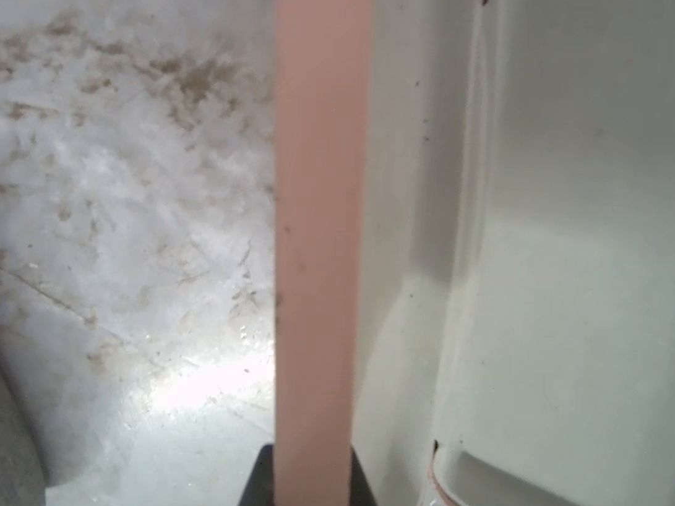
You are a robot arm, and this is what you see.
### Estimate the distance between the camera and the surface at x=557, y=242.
0.11 m

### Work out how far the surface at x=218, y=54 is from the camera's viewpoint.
0.12 m

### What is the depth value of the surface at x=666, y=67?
0.10 m

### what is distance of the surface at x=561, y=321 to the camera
0.12 m

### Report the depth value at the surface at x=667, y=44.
0.10 m

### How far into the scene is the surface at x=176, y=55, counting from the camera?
0.11 m

